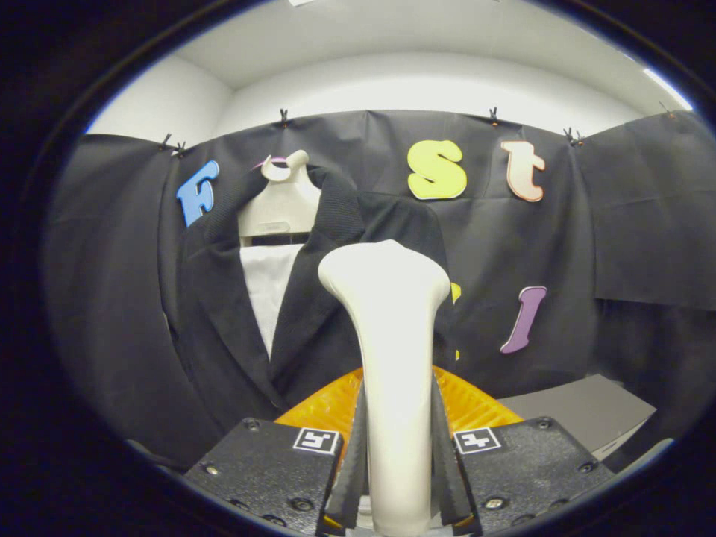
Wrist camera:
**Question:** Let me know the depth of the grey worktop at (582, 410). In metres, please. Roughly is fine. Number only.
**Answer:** 0.27

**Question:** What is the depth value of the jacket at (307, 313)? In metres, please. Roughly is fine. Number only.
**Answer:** 0.24

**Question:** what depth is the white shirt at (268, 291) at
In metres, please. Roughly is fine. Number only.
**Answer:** 0.27

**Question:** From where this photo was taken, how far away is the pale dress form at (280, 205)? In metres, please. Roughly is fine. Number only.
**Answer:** 0.30

